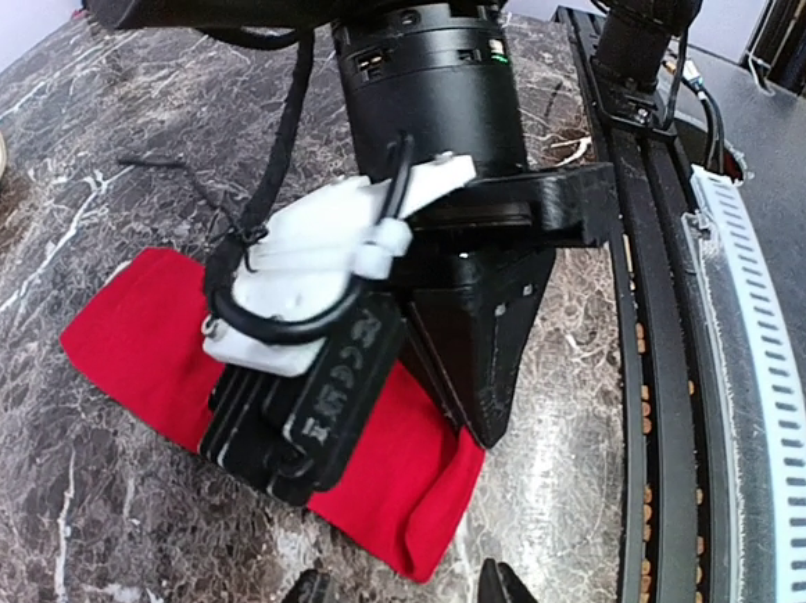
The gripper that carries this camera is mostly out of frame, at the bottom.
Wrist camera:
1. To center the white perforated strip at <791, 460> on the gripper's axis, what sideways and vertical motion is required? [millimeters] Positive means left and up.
[-204, -51]
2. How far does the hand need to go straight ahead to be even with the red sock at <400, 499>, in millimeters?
73
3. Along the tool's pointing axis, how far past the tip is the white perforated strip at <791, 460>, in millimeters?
79
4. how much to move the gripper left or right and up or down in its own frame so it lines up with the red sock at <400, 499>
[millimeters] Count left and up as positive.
[1, -45]
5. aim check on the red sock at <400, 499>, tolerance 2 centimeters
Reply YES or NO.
NO
